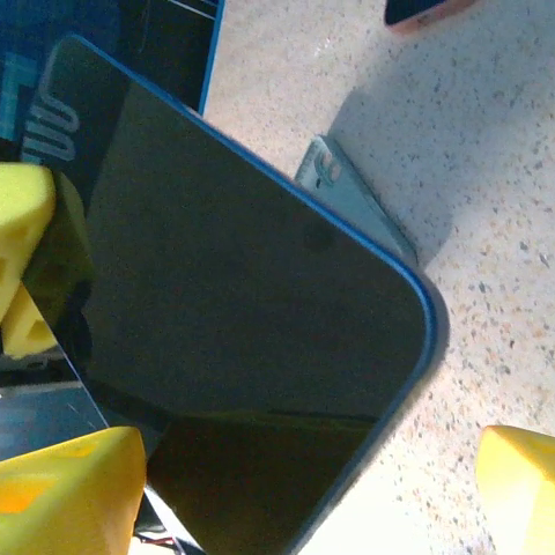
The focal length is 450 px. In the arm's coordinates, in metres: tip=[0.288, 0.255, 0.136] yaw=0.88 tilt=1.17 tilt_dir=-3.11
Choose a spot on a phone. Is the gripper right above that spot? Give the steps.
Phone: at (244, 312)
Going straight down, the gripper lands at: (310, 450)
Offset right in the picture ≈ 0.006 m (as if seen from straight overhead; perspective puts the point's pixel left of the landing spot)
Offset up in the picture ≈ 0.026 m
Picture right, in the arm's axes = (cos(yaw), sin(yaw)) = (cos(0.88), sin(0.88)) = (0.637, 0.771)
Picture up, in the arm's axes = (-sin(yaw), cos(yaw)) = (-0.771, 0.637)
Move = offset right × picture right + offset up × picture up = 0.006 × (0.637, 0.771) + 0.026 × (-0.771, 0.637) = (-0.016, 0.021) m
Target = tip + move = (0.288, 0.255) + (-0.016, 0.021) = (0.272, 0.276) m
Distance to move = √((-0.016)² + 0.021²) = 0.026 m
Lined up (within 0.02 m)? 0.026 ≥ 0.02, so no
